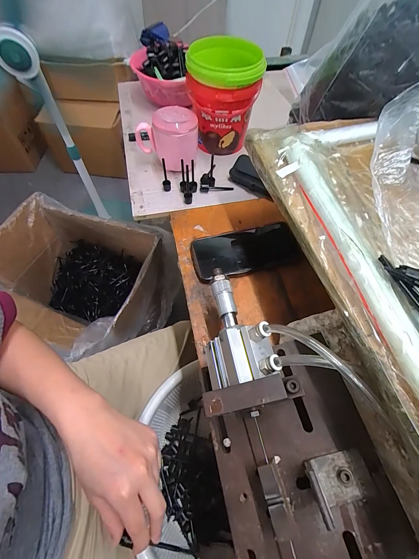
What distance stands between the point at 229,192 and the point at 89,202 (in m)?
1.41

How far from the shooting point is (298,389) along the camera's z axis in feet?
0.82

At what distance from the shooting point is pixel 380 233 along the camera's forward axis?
0.828 ft

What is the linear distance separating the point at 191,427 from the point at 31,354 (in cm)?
35.0

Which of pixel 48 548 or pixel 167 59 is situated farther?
pixel 167 59

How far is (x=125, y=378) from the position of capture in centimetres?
45.7

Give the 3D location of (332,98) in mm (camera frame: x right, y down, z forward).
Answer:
(180, -267, 377)

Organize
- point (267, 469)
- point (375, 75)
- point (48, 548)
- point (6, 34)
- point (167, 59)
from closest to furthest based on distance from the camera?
1. point (267, 469)
2. point (48, 548)
3. point (375, 75)
4. point (167, 59)
5. point (6, 34)

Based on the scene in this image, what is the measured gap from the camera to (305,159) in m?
0.29

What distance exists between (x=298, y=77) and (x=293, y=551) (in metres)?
0.87

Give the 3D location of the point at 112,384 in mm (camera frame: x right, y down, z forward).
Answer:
(-170, 184, 448)

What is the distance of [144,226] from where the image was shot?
805 millimetres

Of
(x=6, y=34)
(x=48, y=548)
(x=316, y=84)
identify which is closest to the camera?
(x=48, y=548)

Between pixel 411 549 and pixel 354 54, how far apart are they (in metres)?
0.51

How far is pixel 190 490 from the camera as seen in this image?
471 millimetres

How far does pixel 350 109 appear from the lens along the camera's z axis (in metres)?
0.37

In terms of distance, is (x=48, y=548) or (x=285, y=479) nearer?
(x=285, y=479)

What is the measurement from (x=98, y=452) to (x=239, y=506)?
14.0 cm

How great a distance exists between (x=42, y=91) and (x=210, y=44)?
0.60m

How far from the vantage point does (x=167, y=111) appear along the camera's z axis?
44.7 centimetres

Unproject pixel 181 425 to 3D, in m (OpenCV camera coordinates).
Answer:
(-0.057, 0.304, 0.533)

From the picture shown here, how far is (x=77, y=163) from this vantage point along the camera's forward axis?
1.06 meters

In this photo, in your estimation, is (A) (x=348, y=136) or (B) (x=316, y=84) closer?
(A) (x=348, y=136)
